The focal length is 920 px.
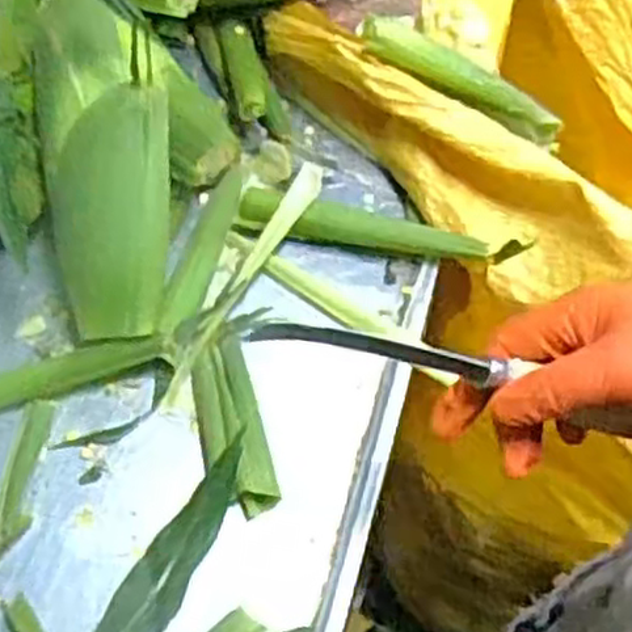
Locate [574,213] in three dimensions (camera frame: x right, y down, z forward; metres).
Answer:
(0.172, -0.069, 0.619)

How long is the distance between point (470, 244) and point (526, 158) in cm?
6.9

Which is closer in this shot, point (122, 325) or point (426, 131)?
point (122, 325)

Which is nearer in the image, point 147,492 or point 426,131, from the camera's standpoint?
point 147,492

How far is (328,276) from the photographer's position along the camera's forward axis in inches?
25.52

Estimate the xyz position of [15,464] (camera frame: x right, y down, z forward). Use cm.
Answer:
(-18.8, 9.3, 56.8)

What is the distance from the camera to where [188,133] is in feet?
2.047

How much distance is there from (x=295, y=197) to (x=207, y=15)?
18.0 cm

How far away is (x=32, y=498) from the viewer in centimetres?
56.2

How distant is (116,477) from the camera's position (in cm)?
57.1

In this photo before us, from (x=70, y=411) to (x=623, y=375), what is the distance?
1.137 feet

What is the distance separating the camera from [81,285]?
0.569 metres

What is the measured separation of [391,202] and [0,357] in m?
0.295

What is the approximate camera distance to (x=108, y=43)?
1.993 feet

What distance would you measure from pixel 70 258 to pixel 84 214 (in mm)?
30

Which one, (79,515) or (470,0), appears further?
(470,0)

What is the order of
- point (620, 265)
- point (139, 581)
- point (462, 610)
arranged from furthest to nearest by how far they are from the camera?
point (462, 610)
point (620, 265)
point (139, 581)

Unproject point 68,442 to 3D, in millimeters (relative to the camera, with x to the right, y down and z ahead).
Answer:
(-157, 80, 578)

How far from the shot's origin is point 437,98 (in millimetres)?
653

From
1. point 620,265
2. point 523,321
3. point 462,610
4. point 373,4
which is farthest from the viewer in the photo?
point 462,610

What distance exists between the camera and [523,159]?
0.625m

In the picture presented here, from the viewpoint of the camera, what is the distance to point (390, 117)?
2.151 ft

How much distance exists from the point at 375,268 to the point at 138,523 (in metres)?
0.240
